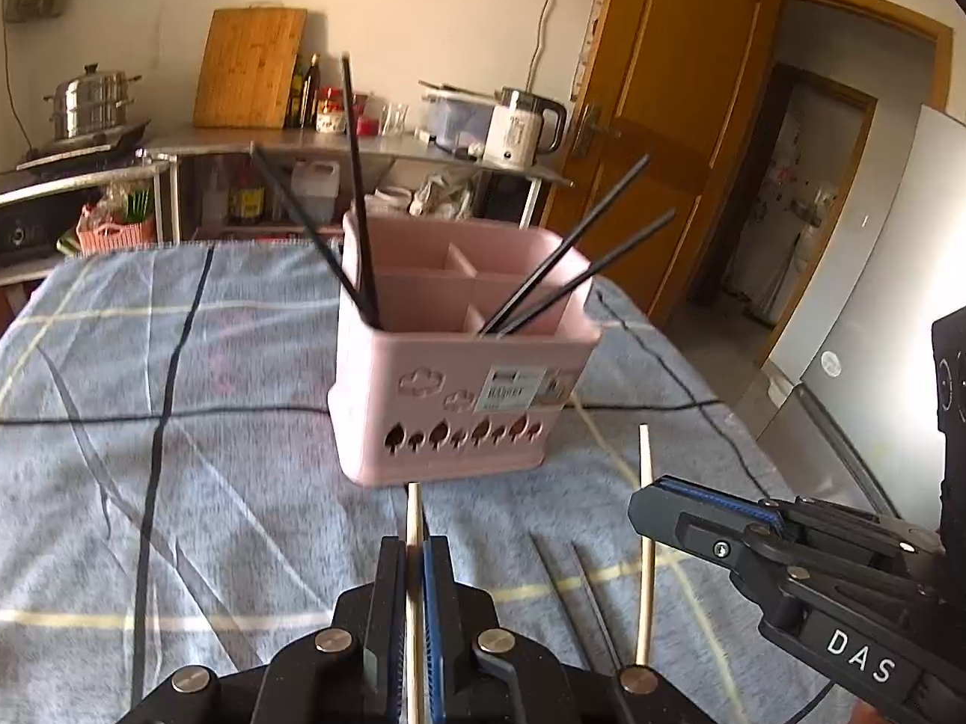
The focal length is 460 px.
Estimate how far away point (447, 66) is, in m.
1.205
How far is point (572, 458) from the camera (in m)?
0.332
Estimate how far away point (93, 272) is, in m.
0.414
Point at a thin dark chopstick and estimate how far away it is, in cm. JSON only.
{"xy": [362, 239], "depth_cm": 22.1}
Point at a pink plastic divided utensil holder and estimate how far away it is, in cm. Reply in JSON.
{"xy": [429, 398], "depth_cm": 25.4}
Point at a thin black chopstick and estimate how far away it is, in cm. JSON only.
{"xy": [516, 300], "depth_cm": 23.1}
